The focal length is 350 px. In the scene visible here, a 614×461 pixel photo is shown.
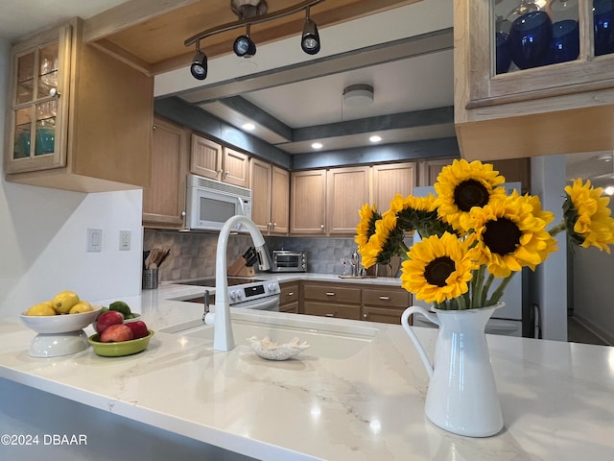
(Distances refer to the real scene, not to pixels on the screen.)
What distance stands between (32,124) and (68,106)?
9.3 inches

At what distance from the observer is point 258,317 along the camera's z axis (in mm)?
1521

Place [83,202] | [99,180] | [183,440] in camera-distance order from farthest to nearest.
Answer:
[83,202] → [99,180] → [183,440]

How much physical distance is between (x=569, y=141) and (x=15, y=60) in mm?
2064

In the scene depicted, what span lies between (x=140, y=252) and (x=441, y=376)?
196 cm

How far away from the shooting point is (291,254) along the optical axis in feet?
13.1

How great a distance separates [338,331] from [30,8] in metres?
1.67

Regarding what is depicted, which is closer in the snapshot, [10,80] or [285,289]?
[10,80]

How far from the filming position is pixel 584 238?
554mm

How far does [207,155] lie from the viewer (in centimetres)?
294

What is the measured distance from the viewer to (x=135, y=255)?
6.85 feet

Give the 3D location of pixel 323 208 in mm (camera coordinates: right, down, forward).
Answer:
(185, -238, 3910)

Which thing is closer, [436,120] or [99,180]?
[99,180]

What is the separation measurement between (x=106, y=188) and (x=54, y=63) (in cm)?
54

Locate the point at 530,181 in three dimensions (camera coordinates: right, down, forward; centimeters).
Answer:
(183, -41, 291)

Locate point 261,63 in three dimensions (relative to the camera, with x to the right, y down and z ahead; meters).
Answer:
(-0.21, -0.78, 1.65)

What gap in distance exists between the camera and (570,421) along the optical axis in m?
0.65

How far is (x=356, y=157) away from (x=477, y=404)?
3.35 meters

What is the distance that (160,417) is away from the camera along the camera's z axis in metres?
0.67

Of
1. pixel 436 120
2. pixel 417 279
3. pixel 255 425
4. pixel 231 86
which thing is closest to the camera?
pixel 417 279

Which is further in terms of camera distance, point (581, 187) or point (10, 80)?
point (10, 80)

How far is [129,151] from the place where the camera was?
5.21 feet

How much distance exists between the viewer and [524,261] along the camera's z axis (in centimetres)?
50
